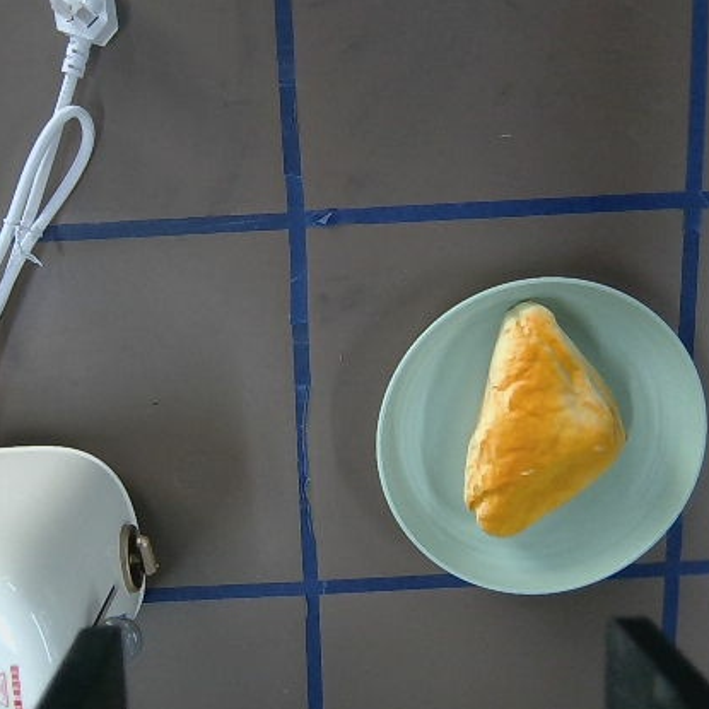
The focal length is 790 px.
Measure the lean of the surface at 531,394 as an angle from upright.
72 deg
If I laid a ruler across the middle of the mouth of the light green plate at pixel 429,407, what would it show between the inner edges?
189 millimeters
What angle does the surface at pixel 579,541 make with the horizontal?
23 deg
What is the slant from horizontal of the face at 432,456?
11 deg
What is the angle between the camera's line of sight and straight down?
13 deg
